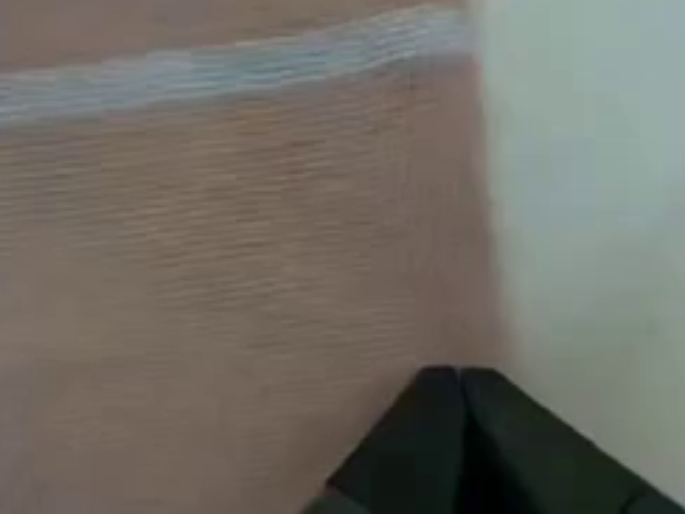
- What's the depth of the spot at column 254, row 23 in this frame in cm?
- 13.1 cm
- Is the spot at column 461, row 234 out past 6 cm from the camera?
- Yes
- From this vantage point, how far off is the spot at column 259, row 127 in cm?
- 13.1 cm
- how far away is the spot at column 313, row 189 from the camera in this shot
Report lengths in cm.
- 13.2 cm
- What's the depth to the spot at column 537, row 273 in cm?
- 13.7 cm
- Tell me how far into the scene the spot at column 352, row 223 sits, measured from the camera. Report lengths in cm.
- 13.2 cm
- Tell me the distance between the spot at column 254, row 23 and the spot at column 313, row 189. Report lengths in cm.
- 2.5 cm
